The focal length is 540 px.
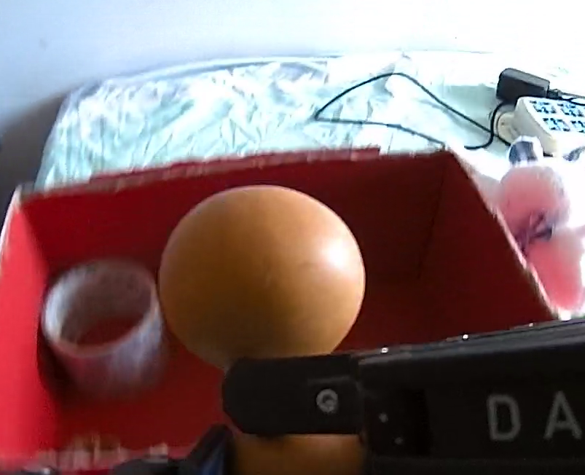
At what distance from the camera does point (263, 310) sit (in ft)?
0.420

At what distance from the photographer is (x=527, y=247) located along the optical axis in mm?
360

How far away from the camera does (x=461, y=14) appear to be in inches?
29.51

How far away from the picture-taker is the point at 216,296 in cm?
12.9

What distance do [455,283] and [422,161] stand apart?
0.296 ft

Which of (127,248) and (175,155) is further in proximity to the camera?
(175,155)

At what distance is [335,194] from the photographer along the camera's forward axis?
370 millimetres

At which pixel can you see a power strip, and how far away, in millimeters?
(564, 116), 613 millimeters

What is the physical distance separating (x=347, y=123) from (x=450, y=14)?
0.291m

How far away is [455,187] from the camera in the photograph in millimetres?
360

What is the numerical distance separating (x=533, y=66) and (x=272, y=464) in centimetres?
83.8

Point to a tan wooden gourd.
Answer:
(262, 276)

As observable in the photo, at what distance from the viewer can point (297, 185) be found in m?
0.359

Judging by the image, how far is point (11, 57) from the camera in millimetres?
655

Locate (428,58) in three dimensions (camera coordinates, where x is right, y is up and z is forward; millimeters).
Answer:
(195, 265, 746)

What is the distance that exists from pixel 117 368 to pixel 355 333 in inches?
7.05

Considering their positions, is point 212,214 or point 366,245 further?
point 366,245

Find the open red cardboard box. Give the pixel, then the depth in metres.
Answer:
(3,328), 0.268 metres

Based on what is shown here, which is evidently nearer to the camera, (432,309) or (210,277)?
(210,277)

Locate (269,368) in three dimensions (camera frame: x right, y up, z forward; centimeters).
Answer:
(-0.5, -2.8, 11.4)
